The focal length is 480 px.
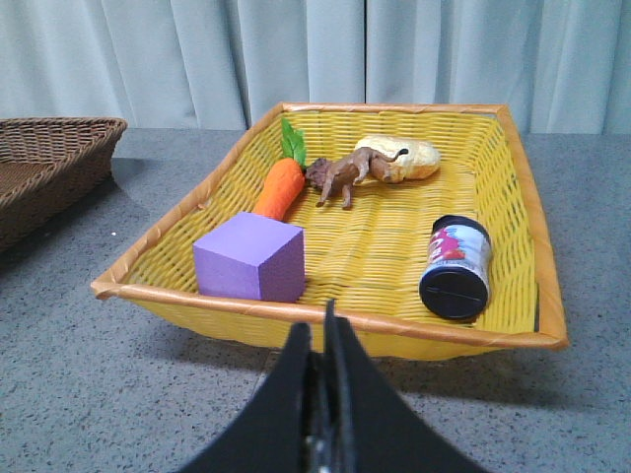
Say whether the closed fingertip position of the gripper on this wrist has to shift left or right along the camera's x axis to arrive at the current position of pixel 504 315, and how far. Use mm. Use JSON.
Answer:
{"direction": "right", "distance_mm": 122}

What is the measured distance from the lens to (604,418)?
29.2 cm

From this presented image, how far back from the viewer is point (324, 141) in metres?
0.612

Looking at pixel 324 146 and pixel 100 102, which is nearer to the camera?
pixel 324 146

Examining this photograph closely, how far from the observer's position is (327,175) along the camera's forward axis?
52.0 centimetres

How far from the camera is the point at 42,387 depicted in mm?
337

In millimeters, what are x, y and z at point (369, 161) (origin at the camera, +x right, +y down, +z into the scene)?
(59, -67, 507)

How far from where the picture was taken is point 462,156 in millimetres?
580

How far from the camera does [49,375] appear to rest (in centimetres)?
34.7

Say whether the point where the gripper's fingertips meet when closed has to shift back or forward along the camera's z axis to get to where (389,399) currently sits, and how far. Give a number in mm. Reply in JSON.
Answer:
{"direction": "back", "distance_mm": 38}

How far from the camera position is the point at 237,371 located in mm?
340

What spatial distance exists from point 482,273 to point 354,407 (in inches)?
11.34

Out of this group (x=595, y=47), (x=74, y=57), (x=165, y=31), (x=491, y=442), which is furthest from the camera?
(x=74, y=57)

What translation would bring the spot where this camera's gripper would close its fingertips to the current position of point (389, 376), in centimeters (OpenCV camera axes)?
(4.9, 7.0, 21.1)

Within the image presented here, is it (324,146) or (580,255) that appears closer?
(580,255)

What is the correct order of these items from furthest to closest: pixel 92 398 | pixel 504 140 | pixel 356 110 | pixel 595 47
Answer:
pixel 595 47 > pixel 356 110 > pixel 504 140 > pixel 92 398

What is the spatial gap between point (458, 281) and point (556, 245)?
169 mm

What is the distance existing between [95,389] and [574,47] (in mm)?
675

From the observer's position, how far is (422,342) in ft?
0.932

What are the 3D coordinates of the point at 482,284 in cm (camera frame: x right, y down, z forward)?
(11.7, 4.1, 33.5)

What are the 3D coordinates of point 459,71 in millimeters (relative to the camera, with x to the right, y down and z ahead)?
(207, -216, 687)

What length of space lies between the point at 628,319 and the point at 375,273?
0.191 meters

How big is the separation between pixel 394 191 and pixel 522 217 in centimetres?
18.0

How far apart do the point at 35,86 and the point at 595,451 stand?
92.9 centimetres

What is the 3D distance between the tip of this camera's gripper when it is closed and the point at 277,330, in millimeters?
200

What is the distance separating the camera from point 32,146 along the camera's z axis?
67.8cm

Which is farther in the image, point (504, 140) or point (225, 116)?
point (225, 116)
